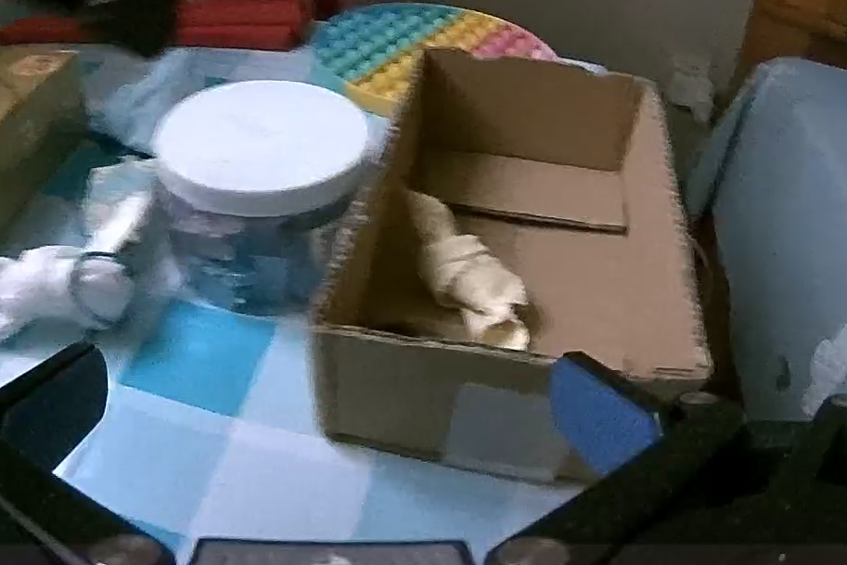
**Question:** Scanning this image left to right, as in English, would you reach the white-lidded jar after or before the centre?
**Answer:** Before

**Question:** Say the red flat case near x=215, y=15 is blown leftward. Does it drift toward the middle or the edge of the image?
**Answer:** The edge

